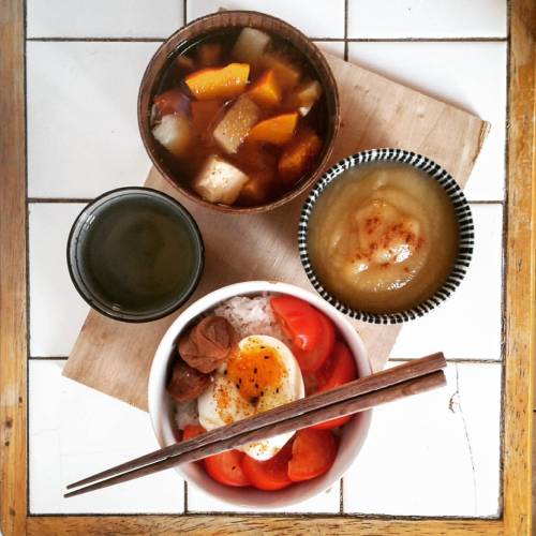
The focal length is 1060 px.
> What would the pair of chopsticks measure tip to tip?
Estimated 19.9 cm.
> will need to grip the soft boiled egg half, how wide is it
About 5.8 cm.
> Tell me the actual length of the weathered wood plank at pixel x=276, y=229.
close to 28.5 cm
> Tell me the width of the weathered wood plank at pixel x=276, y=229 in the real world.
Close to 18.4 cm.
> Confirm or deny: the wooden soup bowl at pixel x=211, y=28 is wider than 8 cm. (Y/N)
Y
